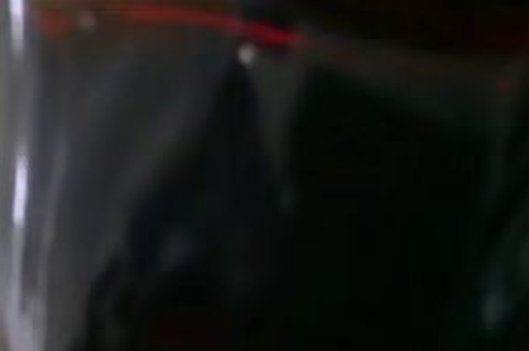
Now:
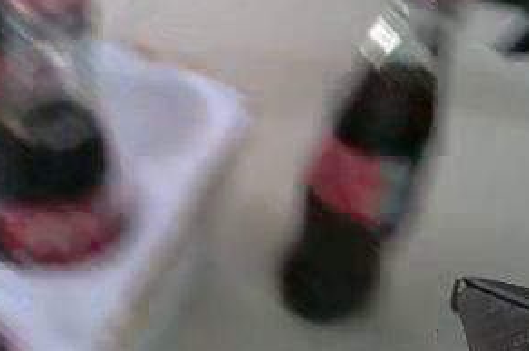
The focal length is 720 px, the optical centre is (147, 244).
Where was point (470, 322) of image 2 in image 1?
on the gripper
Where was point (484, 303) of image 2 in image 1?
on the gripper
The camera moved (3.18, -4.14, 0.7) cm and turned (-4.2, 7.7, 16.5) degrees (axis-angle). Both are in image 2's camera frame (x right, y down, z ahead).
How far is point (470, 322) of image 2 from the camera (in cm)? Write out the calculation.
Same point in image 1: it moves with the camera, so can't triangulate
Estimated depth ≈ 10.0 cm
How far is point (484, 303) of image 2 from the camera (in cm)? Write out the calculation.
Same point in image 1: it moves with the camera, so can't triangulate
Estimated depth ≈ 9.6 cm
